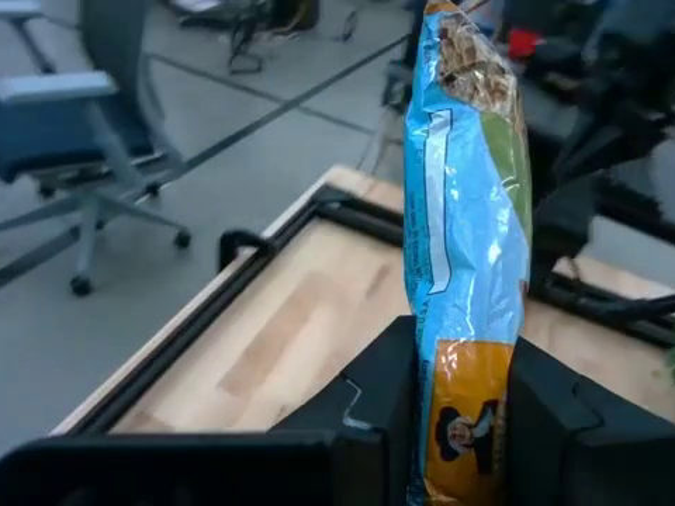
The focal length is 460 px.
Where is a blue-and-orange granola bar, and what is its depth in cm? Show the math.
Pixel: (464, 211)
Opposite edges: (404, 253), (529, 253)
Size in the image = 529 − 404 = 125 px
True size ≈ 2.6 cm
Distance from the camera = focal length × true size ÷ size in the image = 460 × 2.6 ÷ 125 = 9.6 cm
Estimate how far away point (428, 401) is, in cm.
8.3
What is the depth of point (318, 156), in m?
2.541
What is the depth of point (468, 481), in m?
0.080
